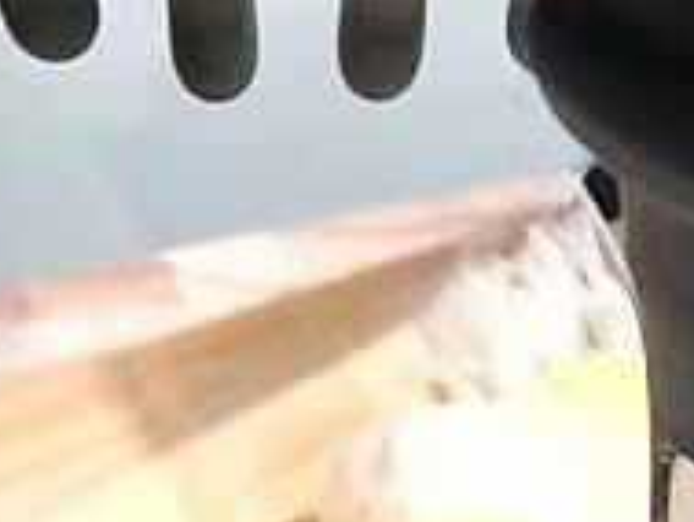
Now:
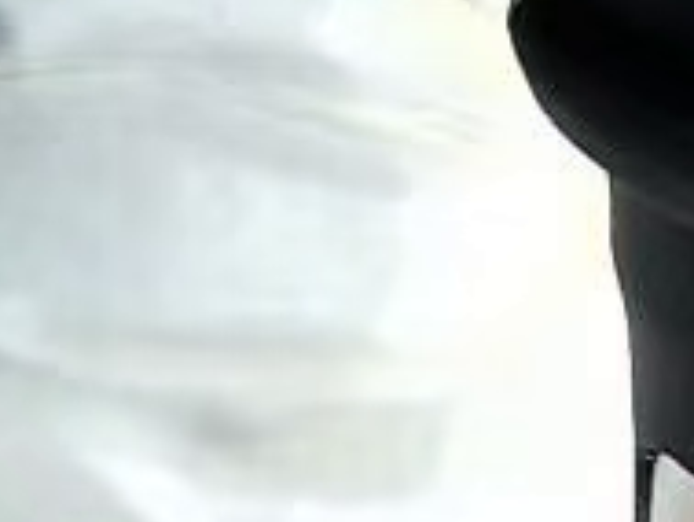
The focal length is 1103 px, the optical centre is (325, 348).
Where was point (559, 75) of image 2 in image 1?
on the gripper
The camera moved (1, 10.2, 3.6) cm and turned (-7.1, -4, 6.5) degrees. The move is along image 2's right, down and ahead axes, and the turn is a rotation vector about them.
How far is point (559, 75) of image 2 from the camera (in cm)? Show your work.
Same point in image 1: it moves with the camera, so can't triangulate
Depth by eye ≈ 6.2 cm
